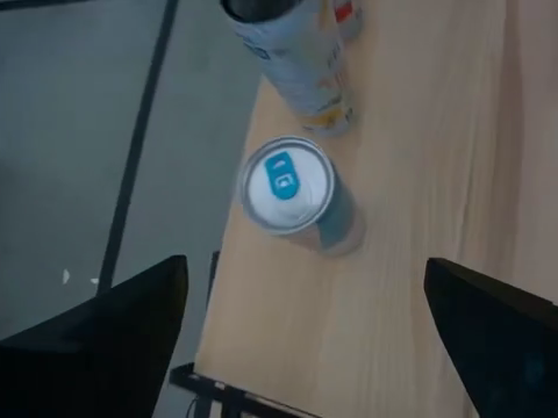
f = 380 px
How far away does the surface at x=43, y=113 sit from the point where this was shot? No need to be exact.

Approximately 197 cm

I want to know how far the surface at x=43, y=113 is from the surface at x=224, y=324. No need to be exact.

Approximately 212 cm

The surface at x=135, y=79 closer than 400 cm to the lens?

Yep

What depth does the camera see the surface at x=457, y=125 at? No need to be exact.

Approximately 30 cm

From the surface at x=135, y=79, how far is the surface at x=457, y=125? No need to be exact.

Approximately 181 cm

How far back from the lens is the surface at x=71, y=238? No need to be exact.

Approximately 172 cm

